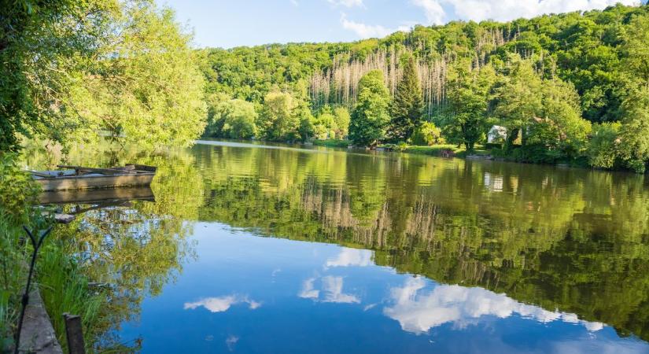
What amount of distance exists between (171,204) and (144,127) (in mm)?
8436

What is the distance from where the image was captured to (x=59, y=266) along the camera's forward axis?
789cm

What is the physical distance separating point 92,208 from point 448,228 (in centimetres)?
1186

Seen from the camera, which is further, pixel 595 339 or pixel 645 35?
pixel 645 35

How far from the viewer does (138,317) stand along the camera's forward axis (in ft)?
25.0

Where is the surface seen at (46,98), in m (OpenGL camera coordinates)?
(-8.29, 2.33, -14.60)

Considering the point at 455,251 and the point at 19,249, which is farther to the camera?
the point at 455,251

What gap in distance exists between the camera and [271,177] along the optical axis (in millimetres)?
29609

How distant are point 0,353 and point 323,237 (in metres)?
9.94

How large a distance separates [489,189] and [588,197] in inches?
195

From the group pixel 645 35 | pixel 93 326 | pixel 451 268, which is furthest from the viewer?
pixel 645 35

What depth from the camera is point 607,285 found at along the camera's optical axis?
10281 mm

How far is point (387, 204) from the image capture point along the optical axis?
20672mm

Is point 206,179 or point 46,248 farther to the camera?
point 206,179

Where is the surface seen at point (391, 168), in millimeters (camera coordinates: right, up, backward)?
(5702, 704, -41812)

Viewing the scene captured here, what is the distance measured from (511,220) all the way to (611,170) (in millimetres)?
40692

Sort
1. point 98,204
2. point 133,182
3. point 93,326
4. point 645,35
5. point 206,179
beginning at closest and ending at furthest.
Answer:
point 93,326 < point 98,204 < point 133,182 < point 206,179 < point 645,35

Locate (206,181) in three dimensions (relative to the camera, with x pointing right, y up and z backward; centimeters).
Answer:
(-629, -23, -2614)

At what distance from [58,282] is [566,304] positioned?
859 cm

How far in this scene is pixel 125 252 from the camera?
35.4 ft

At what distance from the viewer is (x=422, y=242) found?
13.5 metres

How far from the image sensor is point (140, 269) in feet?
32.0

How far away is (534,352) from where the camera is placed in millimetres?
7164
